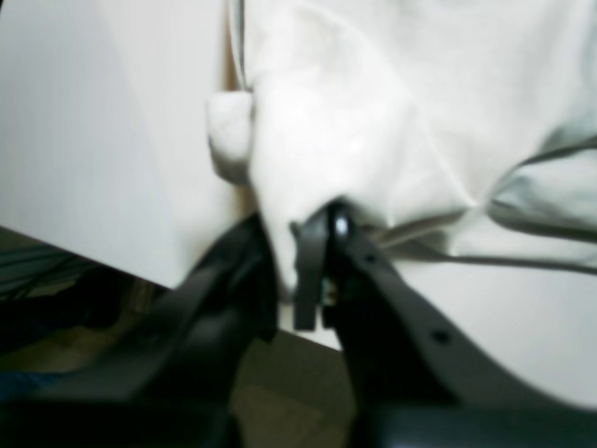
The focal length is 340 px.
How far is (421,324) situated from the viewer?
6.6 centimetres

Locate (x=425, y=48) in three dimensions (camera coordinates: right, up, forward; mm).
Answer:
(58, 79, 154)

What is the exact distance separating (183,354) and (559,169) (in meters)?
0.17

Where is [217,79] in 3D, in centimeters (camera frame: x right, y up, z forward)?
(-4.6, 8.1, 19.0)

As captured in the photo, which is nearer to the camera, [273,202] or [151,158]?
[273,202]

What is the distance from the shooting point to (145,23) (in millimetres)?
196

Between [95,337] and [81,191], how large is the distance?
39.67 inches

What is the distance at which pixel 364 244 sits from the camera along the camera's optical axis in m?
0.10

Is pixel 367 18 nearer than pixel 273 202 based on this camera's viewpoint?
No

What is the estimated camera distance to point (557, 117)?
14.2 centimetres

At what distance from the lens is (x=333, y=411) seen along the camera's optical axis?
931mm

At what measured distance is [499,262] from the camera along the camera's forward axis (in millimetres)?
167

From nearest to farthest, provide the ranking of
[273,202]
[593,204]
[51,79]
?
[273,202], [593,204], [51,79]

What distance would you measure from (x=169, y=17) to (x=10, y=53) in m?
0.10

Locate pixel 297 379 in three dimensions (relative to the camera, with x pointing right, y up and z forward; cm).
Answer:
(-0.3, -43.8, 94.4)

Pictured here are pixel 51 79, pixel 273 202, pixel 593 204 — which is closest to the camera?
pixel 273 202

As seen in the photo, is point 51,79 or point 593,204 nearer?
point 593,204

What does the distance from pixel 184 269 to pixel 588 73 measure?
217 mm

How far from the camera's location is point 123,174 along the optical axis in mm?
200

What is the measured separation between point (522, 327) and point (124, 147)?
0.781 feet

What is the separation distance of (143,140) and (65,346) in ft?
3.68

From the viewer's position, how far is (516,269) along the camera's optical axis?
0.17 m

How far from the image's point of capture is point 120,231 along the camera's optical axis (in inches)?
7.93
